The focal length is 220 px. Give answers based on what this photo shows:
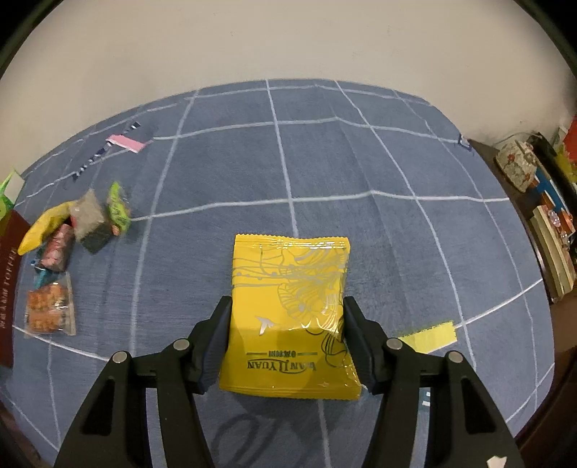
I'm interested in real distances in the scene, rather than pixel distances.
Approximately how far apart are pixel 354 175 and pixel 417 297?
0.406 ft

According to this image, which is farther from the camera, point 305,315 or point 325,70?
point 325,70

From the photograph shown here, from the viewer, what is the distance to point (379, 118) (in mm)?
262

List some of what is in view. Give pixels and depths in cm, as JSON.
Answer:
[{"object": "yellow foil packet", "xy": [292, 310], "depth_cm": 10.7}]

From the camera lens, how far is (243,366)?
95 millimetres

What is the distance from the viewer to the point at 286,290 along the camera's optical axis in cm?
11.4

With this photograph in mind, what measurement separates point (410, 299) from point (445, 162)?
20.7cm

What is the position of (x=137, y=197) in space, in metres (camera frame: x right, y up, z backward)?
(-0.150, 0.047, -0.182)

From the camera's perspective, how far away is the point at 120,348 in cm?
11.5

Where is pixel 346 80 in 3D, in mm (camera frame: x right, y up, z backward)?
(113, 316, -329)

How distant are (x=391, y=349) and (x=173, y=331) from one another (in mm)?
130

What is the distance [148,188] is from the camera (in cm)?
18.8

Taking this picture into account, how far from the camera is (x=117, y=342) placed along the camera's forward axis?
0.12 meters

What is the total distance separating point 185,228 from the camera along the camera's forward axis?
6.52 inches

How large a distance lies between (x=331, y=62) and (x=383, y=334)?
16.93 inches

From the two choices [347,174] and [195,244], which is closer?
[195,244]

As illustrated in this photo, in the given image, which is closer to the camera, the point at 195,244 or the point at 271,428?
the point at 271,428

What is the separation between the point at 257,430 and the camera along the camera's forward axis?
3.85 inches
